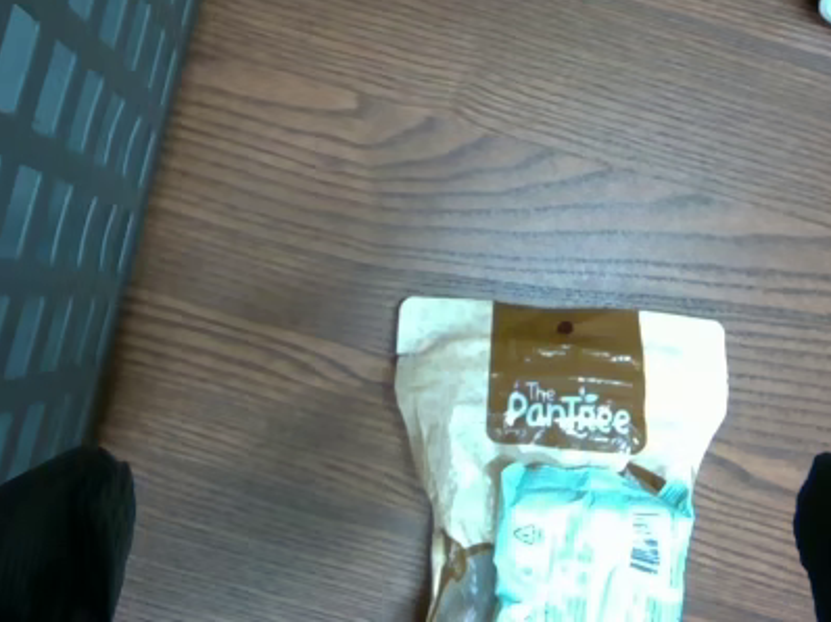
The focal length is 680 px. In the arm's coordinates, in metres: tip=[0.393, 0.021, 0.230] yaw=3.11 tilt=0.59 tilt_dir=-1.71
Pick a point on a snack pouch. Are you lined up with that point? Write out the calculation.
Snack pouch: at (562, 401)
Going straight down, the gripper lands at: (413, 382)
Gap right in the picture ~ 0.065 m
Gap up in the picture ~ -0.007 m
Picture right, in the arm's axes = (cos(yaw), sin(yaw)) = (cos(3.11), sin(3.11)) = (-1.000, 0.032)
Picture up, in the arm's axes = (-sin(yaw), cos(yaw)) = (-0.032, -1.000)
Move = gap right * picture right + gap up * picture up = 0.065 * (-1.000, 0.032) + (-0.007) * (-0.032, -1.000) = (-0.065, 0.009) m
Target = tip + move = (0.393, 0.021) + (-0.065, 0.009) = (0.328, 0.030) m
Length of the move = sqrt((-0.065)**2 + 0.009**2) = 0.066 m
Lined up (within 0.02 m)? 0.066 >= 0.02, so no
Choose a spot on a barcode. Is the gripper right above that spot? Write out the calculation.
Barcode: at (646, 558)
Going straight down, the gripper lands at: (413, 382)
Gap right in the picture ~ 0.093 m
Gap up in the picture ~ -0.066 m
Picture right, in the arm's axes = (cos(yaw), sin(yaw)) = (cos(3.11), sin(3.11)) = (-1.000, 0.032)
Picture up, in the arm's axes = (-sin(yaw), cos(yaw)) = (-0.032, -1.000)
Move = gap right * picture right + gap up * picture up = 0.093 * (-1.000, 0.032) + (-0.066) * (-0.032, -1.000) = (-0.091, 0.069) m
Target = tip + move = (0.393, 0.021) + (-0.091, 0.069) = (0.302, 0.090) m
Length of the move = sqrt((-0.091)**2 + 0.069**2) = 0.114 m
Lined up (within 0.02 m)? 0.114 >= 0.02, so no
